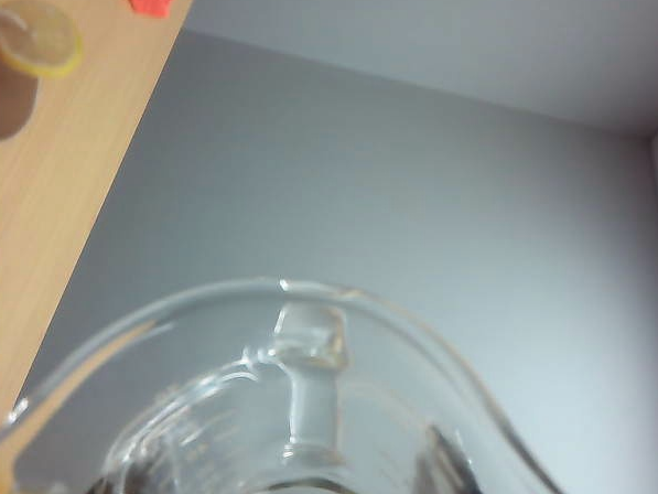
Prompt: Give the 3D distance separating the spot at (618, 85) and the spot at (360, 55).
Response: 1.15 m

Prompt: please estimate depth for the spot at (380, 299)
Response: 1.89 m

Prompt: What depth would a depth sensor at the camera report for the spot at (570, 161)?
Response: 2.28 m

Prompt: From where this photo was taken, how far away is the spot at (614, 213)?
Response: 2.18 m

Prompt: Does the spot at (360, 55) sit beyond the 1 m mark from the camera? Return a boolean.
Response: true

